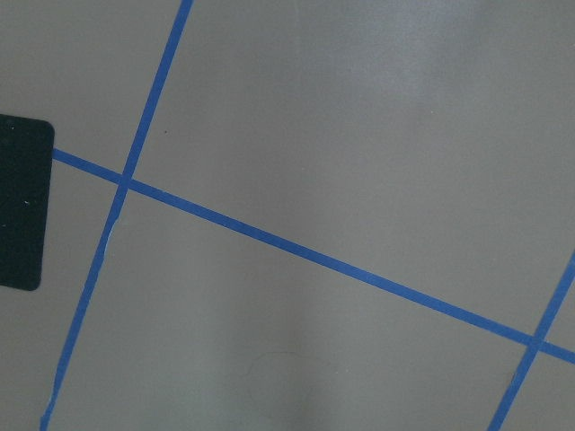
- In three-dimensional space, how far apart are the spot at 190,257 and the spot at 220,67?
- 175mm
- Does the spot at 171,250 fall at a range of less than 900mm from the camera?
- yes
- What's the range from the camera to the spot at 220,67?
- 368mm
